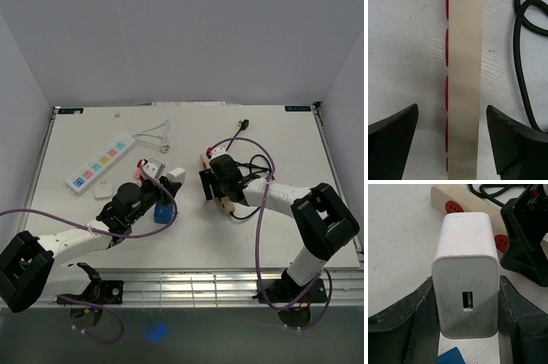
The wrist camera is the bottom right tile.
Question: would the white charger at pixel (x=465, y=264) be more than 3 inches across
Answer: no

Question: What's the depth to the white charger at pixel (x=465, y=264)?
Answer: 11 centimetres

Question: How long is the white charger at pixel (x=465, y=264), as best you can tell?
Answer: 7 centimetres

